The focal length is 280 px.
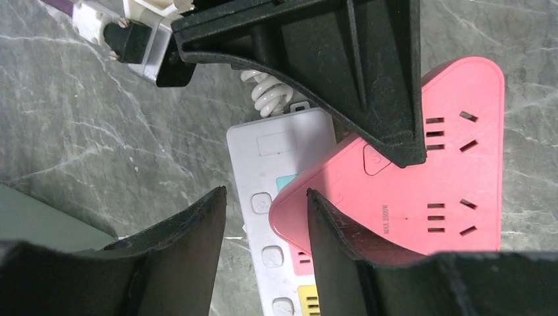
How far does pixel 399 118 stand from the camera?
12.6 centimetres

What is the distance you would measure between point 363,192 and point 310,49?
7.6cm

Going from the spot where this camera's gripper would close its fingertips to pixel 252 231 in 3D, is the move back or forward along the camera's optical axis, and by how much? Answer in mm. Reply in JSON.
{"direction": "forward", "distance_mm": 69}

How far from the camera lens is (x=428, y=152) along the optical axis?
0.14 metres

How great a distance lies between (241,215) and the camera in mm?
252

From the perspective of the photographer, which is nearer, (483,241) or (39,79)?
(483,241)

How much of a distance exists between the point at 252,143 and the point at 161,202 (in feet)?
0.40

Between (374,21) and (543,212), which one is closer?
(374,21)

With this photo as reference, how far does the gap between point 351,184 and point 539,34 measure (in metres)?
0.17

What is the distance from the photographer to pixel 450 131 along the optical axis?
0.14 m

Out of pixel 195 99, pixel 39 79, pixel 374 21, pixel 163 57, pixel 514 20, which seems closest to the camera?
pixel 374 21

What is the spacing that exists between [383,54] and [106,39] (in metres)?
0.14

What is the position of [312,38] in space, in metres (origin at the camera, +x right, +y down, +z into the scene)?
(0.015, -0.054, 0.125)

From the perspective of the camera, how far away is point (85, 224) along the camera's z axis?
27.9 centimetres

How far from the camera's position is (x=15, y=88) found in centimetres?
29.9

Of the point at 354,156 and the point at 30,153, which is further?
the point at 30,153

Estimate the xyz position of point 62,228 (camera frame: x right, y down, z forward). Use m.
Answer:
(-0.201, 0.063, 0.261)

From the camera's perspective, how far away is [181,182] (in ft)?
0.86

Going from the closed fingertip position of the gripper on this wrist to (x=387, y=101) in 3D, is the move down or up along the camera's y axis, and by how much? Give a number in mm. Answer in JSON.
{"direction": "up", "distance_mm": 43}

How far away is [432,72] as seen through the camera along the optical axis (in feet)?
0.45

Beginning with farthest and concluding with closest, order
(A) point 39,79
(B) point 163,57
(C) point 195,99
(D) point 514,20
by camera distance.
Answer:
(A) point 39,79, (C) point 195,99, (D) point 514,20, (B) point 163,57

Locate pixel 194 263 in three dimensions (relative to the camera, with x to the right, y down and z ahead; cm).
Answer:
(-2.7, 3.3, 9.1)

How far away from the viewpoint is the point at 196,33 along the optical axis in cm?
12.2

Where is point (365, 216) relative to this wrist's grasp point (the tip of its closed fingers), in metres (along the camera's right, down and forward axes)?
(0.052, 0.013, 0.001)

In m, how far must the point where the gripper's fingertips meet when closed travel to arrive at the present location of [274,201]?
0.01

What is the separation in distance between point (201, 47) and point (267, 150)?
9.4cm

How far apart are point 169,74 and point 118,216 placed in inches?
7.03
